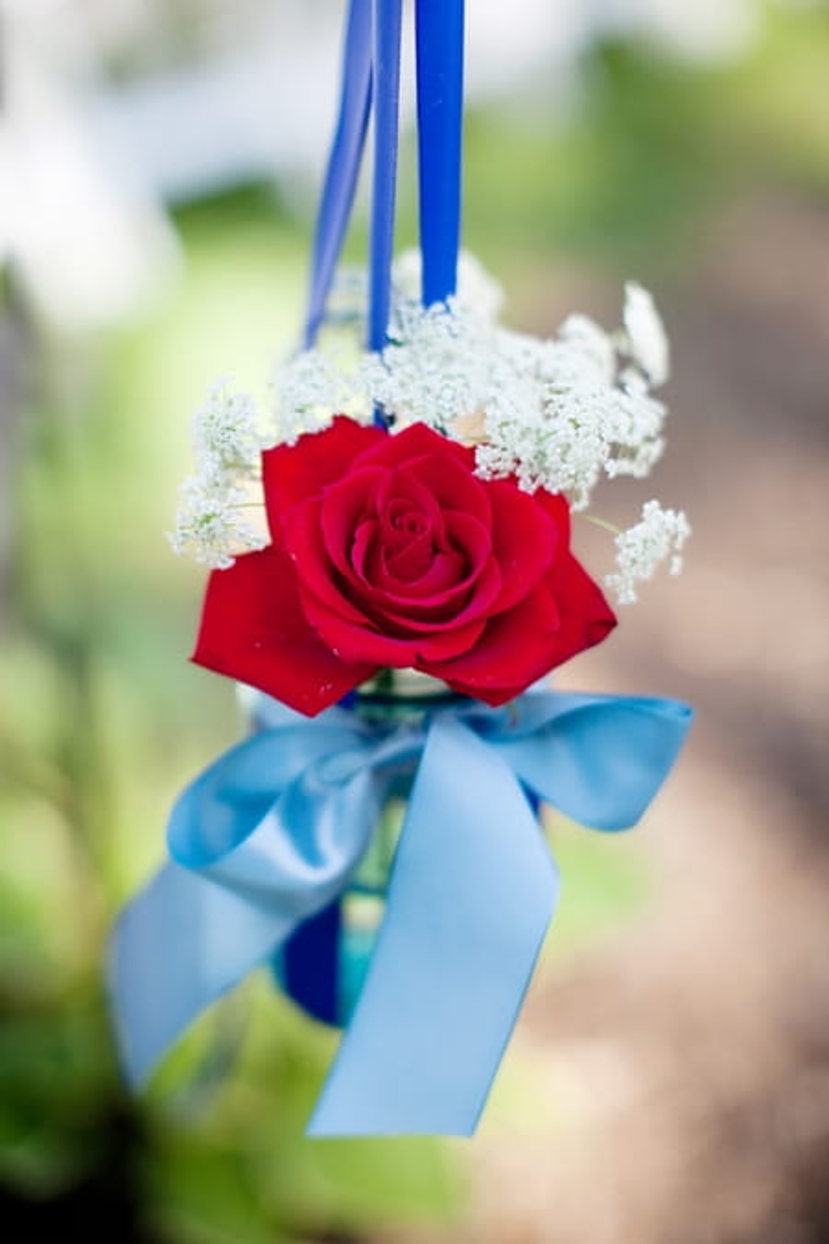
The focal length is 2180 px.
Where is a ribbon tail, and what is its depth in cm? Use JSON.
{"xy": [444, 950], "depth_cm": 46.5}
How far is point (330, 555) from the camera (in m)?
0.43
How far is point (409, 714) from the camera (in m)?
0.49
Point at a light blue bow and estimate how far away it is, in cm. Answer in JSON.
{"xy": [432, 902], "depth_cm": 46.4}
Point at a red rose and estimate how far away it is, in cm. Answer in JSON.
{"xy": [396, 575], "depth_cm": 43.9}
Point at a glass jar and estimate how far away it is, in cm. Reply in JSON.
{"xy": [360, 905], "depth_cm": 56.9}
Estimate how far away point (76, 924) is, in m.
0.73
